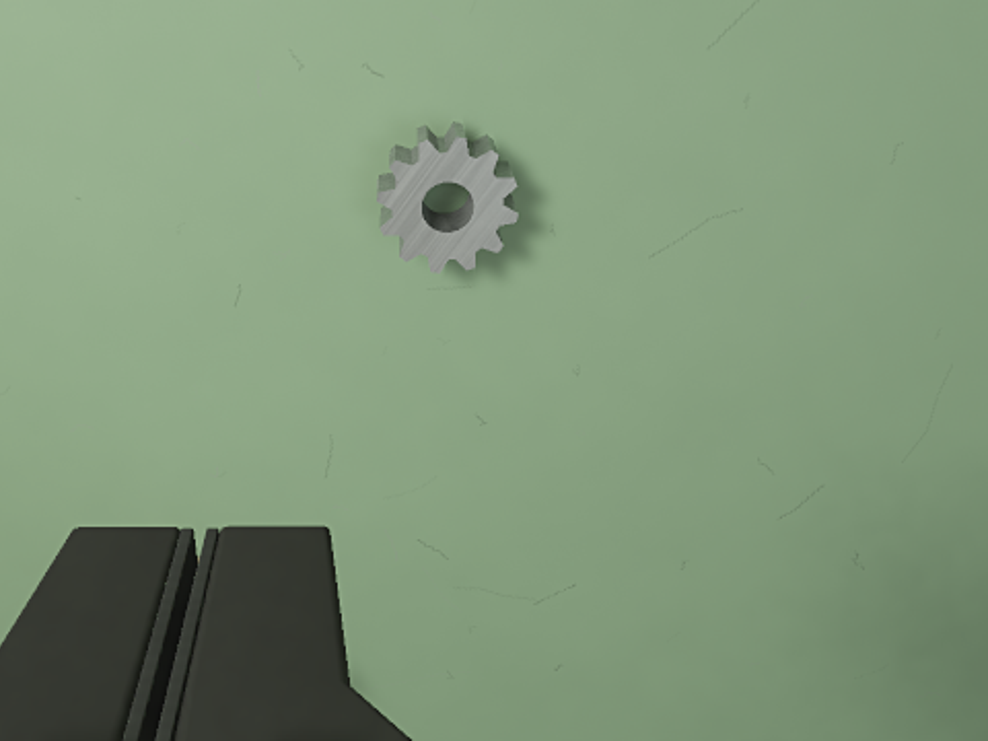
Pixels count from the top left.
Measured from the fingertips, the gear located at (453, 225) is 22.7 cm away.
